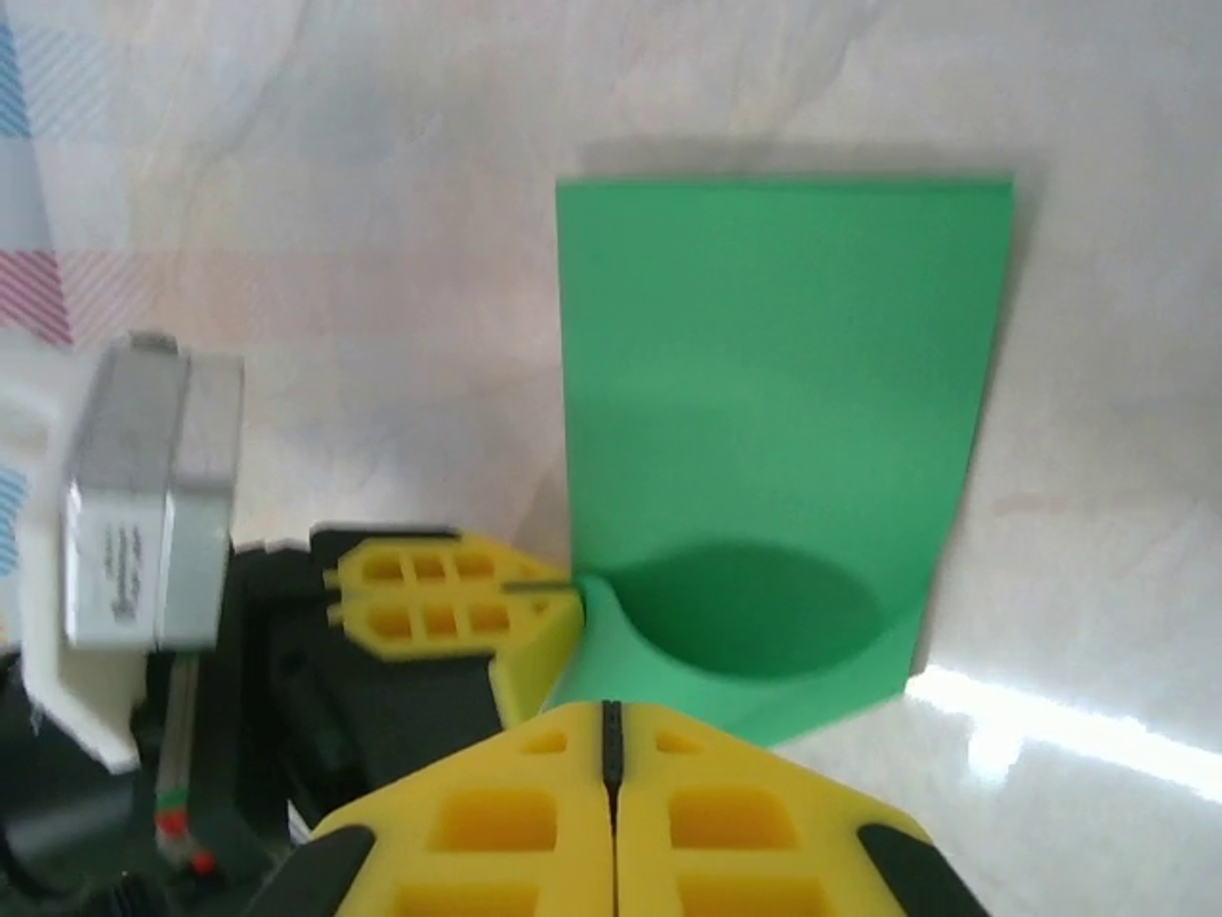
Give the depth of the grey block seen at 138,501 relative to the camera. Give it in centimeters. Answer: around 12 cm
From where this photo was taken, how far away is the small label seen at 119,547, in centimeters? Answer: around 12 cm
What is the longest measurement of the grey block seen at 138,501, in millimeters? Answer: around 59 mm
